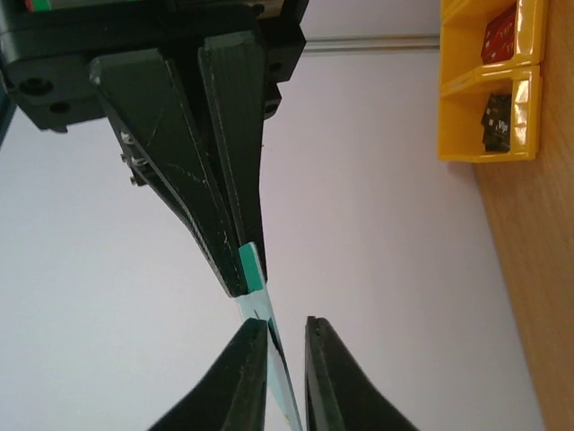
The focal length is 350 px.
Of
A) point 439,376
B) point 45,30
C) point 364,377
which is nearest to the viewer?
point 364,377

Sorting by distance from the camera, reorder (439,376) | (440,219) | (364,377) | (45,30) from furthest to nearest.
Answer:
(440,219) > (439,376) > (45,30) > (364,377)

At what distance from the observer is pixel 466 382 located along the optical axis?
20.27 inches

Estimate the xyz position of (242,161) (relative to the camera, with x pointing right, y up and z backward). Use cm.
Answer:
(-1.3, 1.6, -11.0)

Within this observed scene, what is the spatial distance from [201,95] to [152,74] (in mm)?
18

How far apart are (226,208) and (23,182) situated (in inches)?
29.34

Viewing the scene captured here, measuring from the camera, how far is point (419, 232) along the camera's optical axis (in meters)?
0.61

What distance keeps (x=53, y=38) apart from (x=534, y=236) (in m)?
0.58

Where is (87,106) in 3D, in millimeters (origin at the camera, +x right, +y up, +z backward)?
(-75, 40, -132)

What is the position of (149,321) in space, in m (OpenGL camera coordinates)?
(-0.218, -0.174, -0.564)

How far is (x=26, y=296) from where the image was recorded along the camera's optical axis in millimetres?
585

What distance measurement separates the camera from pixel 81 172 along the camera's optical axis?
67.8 cm

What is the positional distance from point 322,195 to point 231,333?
287 mm

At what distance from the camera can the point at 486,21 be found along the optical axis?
570 millimetres

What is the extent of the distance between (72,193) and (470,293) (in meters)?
0.73

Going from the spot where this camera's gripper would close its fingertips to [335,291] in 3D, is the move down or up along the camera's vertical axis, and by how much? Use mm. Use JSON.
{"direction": "down", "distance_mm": 95}

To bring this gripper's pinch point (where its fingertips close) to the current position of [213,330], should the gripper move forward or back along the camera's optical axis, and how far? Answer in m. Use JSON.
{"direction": "forward", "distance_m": 0.460}

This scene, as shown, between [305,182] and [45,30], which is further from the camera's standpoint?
[305,182]

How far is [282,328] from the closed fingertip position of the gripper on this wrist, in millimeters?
484

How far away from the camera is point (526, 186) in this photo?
0.51 m

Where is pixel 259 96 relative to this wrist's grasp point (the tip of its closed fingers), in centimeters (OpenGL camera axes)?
(-0.8, 7.0, -1.4)

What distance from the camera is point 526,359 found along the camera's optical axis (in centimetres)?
51.9

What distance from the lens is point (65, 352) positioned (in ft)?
1.80

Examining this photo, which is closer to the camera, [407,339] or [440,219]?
[407,339]

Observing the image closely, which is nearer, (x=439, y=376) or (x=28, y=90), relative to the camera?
(x=28, y=90)

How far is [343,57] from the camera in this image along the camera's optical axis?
788 millimetres

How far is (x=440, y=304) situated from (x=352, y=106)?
16.62 inches
